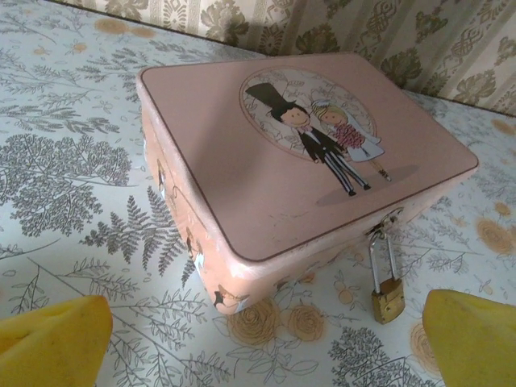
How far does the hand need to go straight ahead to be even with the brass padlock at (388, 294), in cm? 11.1
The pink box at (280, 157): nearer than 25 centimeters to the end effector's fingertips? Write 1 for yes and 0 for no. 1
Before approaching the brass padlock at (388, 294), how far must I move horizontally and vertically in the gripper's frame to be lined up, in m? 0.095 right, 0.101 down
